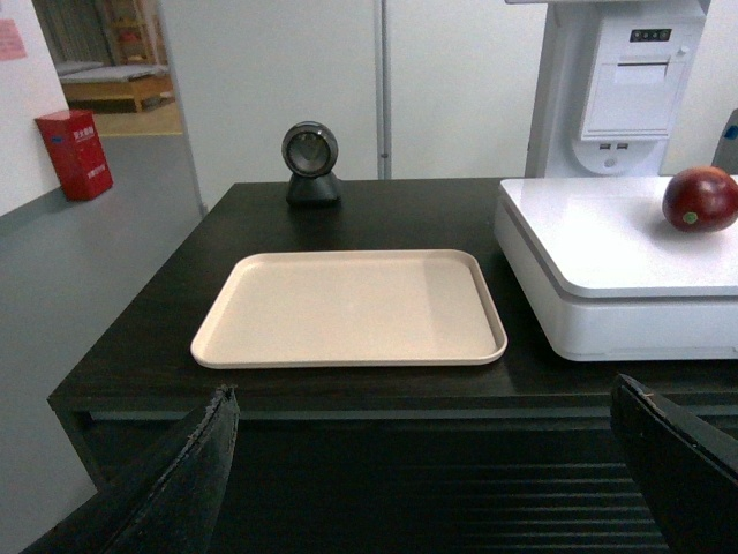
relative depth point x=324, y=342 wrt point x=597, y=346 - 71 mm.
distance from point x=694, y=171 to point x=206, y=440 - 512 mm.
range to point x=206, y=440 - 81 mm.
dist point x=655, y=431 to point x=588, y=369 - 361 mm.
spatial distance point x=324, y=342 to point x=597, y=346 - 247 mm.
